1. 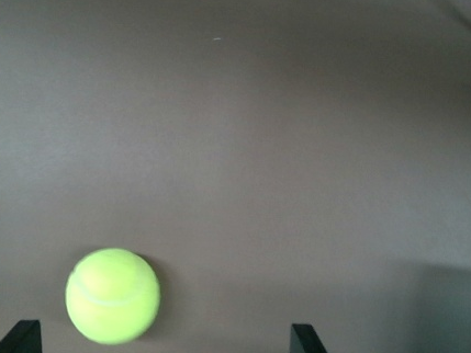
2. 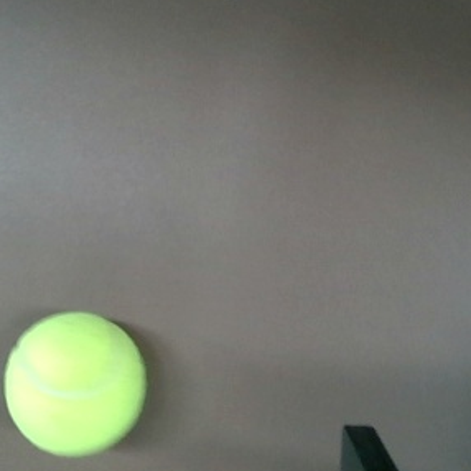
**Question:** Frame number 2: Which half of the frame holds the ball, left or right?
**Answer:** Left.

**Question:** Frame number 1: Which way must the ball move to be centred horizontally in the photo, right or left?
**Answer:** Right.

